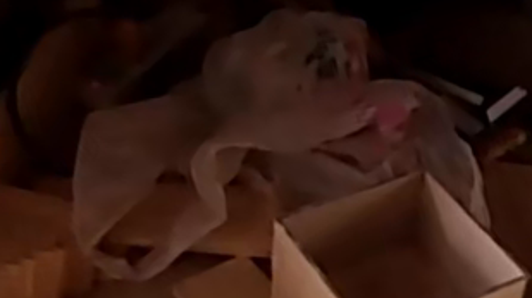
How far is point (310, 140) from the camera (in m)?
0.806
